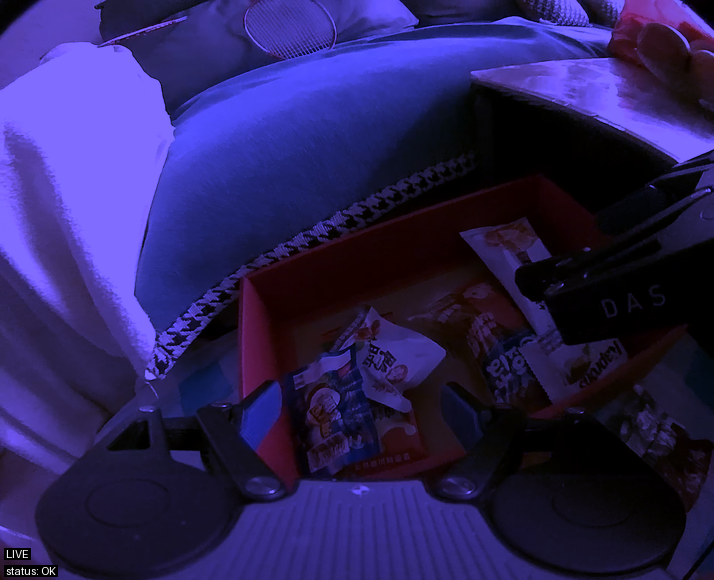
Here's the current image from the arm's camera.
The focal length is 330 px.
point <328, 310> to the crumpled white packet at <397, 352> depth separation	2.9 inches
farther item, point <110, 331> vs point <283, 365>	Point <283, 365>
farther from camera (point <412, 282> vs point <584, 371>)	Point <412, 282>
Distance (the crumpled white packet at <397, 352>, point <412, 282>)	3.6 inches
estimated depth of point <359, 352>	9.5 inches
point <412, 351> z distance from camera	8.9 inches
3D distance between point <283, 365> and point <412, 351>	4.3 inches
